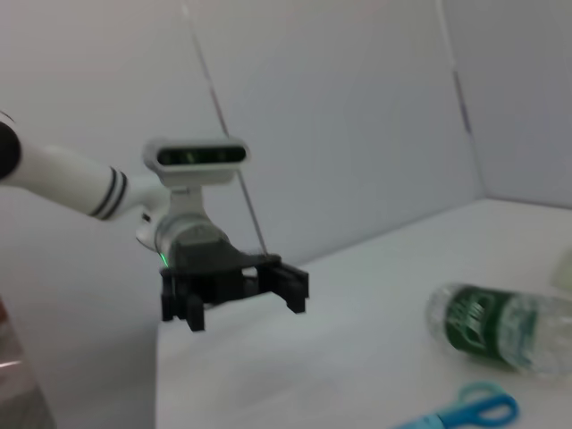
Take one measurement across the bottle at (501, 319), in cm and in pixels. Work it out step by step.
Real size ≈ 6.5 cm
Edges: (495, 363), (506, 290)
Size in the image = √((506 - 495)² + (363 - 290)²) = 74 px
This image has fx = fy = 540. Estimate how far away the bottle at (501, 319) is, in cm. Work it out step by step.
Distance = focal length · real size / size in the image = 540 · 6.5 / 74 = 47.4 cm
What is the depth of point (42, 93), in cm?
81.5
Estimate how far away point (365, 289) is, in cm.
78.5
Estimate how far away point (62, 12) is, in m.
0.803
